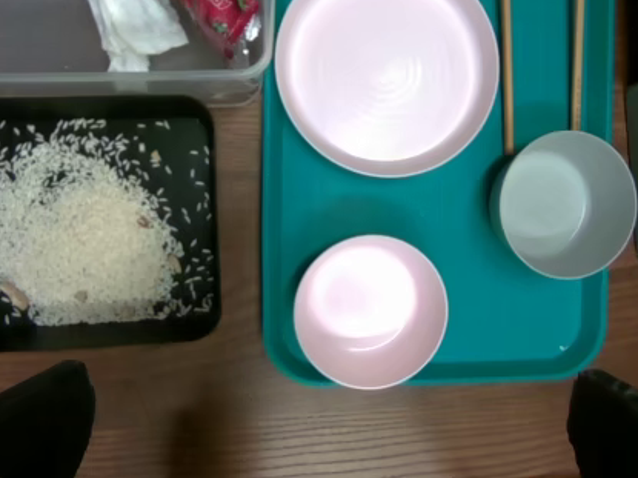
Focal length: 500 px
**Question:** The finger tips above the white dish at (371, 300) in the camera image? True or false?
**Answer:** False.

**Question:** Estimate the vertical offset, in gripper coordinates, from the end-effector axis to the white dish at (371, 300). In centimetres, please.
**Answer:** The up/down offset of the white dish at (371, 300) from the tool axis, in the gripper's own frame, is 17.8 centimetres down.

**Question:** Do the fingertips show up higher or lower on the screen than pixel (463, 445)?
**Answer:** The fingertips are higher in the frame.

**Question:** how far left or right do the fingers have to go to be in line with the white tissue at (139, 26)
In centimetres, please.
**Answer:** Lining my fingers up with the white tissue at (139, 26) takes a sideways move of 14.8 centimetres to the left.

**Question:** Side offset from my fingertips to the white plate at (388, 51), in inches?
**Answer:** I need to move sideways to line up with the white plate at (388, 51), and the move is 1.8 inches to the right.

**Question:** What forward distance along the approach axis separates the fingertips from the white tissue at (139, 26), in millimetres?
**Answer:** Along where the gripper points, the separation between its tips and the white tissue at (139, 26) is 329 millimetres.

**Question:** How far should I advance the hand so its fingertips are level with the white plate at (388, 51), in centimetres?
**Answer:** Projected onto the approach axis, the distance from the fingertips to the white plate at (388, 51) comes to 37.0 centimetres.

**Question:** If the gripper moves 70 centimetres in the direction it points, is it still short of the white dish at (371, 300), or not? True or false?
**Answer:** false

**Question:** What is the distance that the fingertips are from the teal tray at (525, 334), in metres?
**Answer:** The distance from the fingertips to the teal tray at (525, 334) is 0.400 metres.

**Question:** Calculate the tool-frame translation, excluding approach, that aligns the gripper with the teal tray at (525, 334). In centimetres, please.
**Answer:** The sideways and vertical offset from the gripper's axis to the teal tray at (525, 334) is 17.2 centimetres to the right and 22.3 centimetres down.

